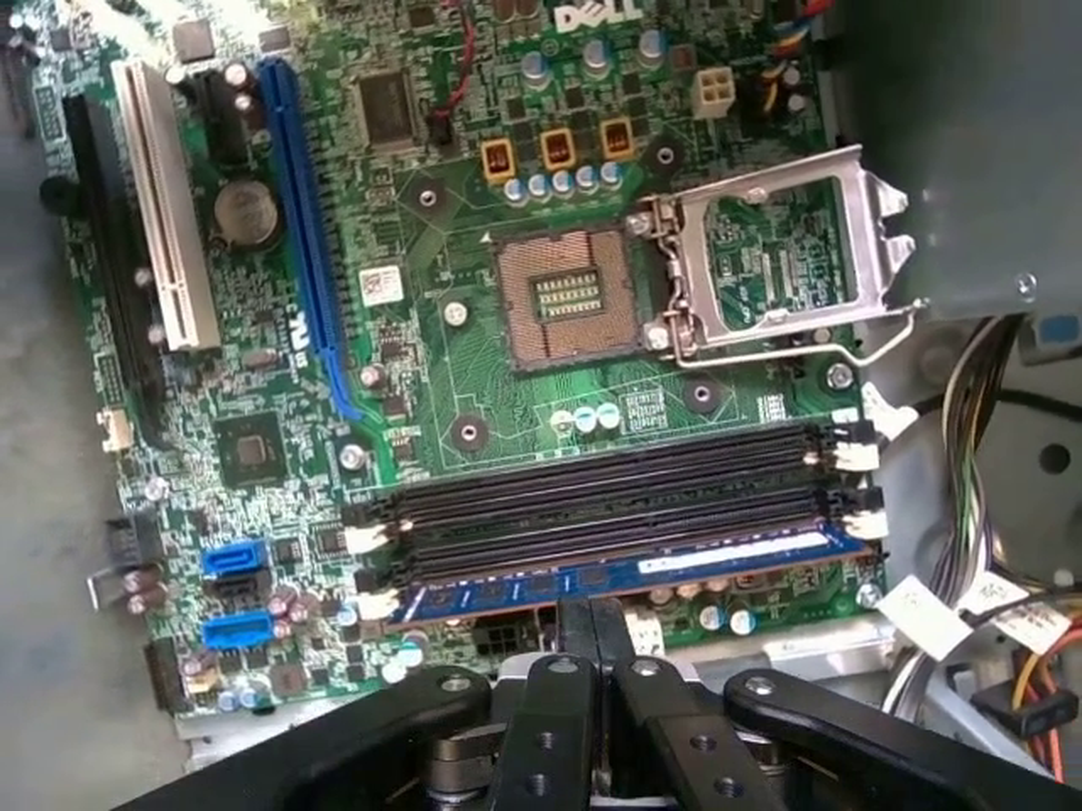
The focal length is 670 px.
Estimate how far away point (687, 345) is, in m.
0.205
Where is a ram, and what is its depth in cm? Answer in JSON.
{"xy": [677, 566], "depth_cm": 18.7}
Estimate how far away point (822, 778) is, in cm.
9.6
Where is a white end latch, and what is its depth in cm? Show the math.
Pixel: (857, 529)
Edge pixels: (845, 527), (887, 523)
Apparent span = √((887 - 845)² + (527 - 523)²) = 42 px
Real span ≈ 1.2 cm
Distance = focal length × real span / apparent span = 670 × 1.2 / 42 = 19.1 cm
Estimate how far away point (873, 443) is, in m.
0.193
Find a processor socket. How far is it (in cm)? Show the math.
Pixel: (562, 299)
Edge pixels: (556, 233), (579, 363)
Apparent span = √((579 - 556)² + (363 - 233)²) = 132 px
Real span ≈ 4.1 cm
Distance = focal length × real span / apparent span = 670 × 4.1 / 132 = 20.8 cm
